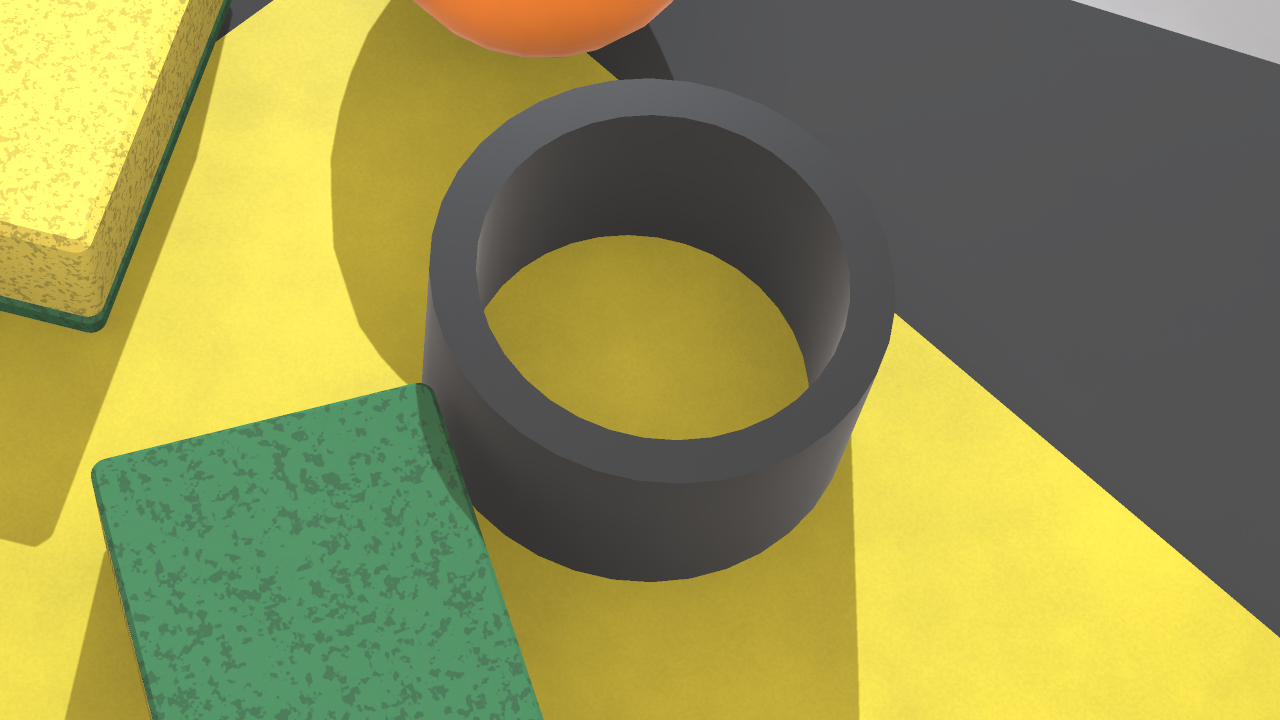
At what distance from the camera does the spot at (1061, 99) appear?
0.566 metres
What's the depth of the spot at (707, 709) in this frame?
0.479 metres
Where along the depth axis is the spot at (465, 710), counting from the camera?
0.436 metres
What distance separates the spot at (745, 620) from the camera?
0.489 metres
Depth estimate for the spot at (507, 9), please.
0.509 metres
